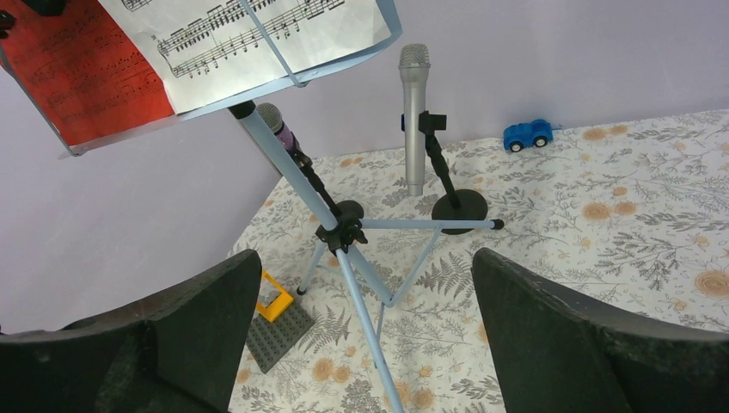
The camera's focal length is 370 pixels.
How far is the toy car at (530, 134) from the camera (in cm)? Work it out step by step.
True size ≈ 9.8 cm
Edge pixels: (503, 141), (552, 130)
Size in the image = √((552 − 503)² + (141 − 130)²) = 50 px
Distance = focal length × true size / size in the image = 370 × 9.8 / 50 = 72.5 cm
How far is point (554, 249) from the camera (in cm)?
59.5
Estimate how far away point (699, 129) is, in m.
0.629
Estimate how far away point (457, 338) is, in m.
0.566
